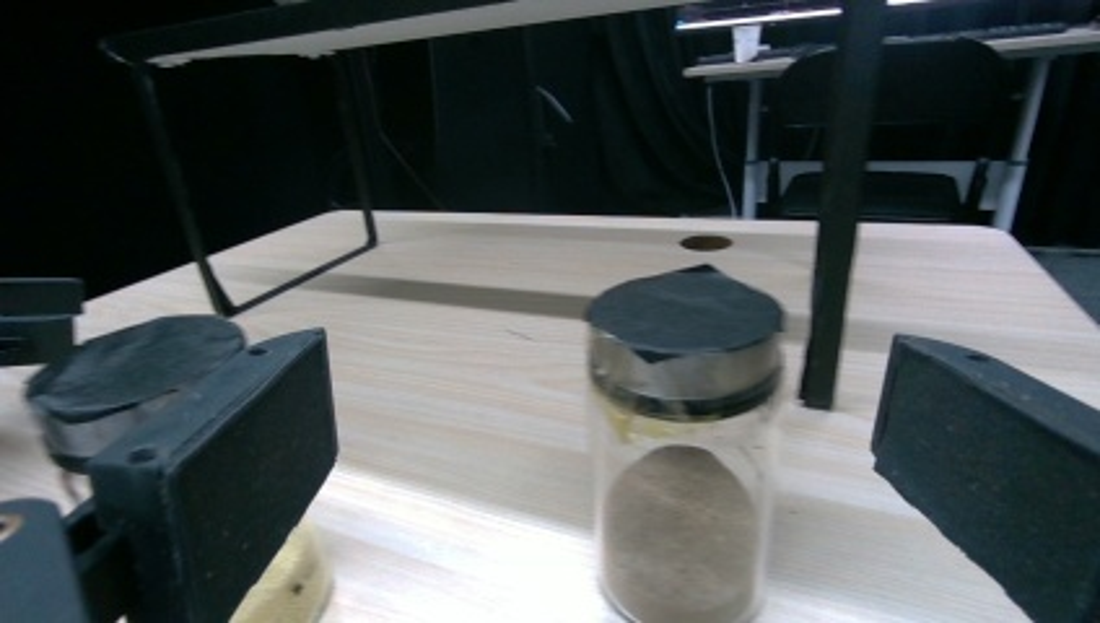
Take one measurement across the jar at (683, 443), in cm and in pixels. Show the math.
Physical size ≈ 5.3 cm
Edge pixels: (592, 443), (777, 443)
Apparent size = 777 − 592 = 185 px
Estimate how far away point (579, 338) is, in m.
0.38
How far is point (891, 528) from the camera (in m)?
0.21
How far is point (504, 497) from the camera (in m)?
0.25
